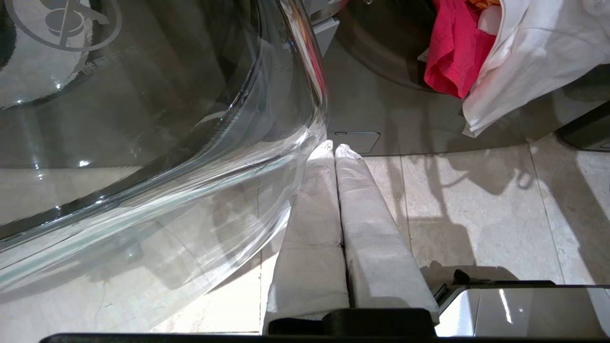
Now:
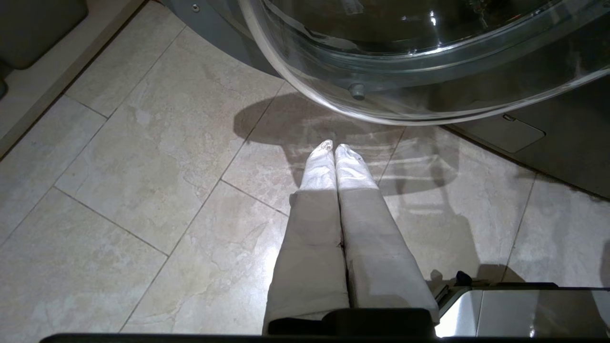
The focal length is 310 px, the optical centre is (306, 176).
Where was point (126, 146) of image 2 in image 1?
out of view
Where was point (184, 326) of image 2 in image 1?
out of view
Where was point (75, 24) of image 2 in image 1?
out of view
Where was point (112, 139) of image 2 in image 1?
out of view
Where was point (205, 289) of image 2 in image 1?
out of view
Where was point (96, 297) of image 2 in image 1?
out of view
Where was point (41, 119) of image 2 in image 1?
out of view
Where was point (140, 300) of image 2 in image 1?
out of view
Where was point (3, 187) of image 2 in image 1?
out of view
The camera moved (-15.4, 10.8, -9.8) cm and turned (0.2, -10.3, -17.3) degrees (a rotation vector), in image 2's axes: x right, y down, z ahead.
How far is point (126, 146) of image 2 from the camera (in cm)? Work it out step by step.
Same point in image 1: out of view, so can't triangulate
Depth by eye ≈ 77.3 cm
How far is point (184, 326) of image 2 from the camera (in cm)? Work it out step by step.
Same point in image 1: out of view, so can't triangulate
Depth by eye ≈ 64.9 cm
